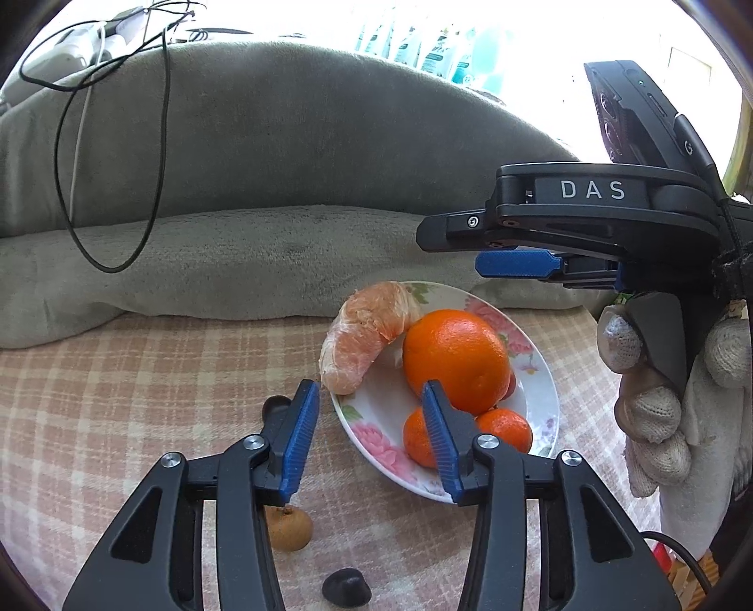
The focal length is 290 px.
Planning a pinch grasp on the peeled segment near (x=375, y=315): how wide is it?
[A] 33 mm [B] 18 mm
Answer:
A
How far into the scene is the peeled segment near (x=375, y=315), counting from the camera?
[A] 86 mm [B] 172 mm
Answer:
B
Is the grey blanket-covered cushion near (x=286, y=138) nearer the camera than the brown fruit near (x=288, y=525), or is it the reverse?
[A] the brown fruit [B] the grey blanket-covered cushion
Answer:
A
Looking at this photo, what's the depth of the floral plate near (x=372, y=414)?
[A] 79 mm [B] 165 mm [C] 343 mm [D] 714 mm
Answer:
B
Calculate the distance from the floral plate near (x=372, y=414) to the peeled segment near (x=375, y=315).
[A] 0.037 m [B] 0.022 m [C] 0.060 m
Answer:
C
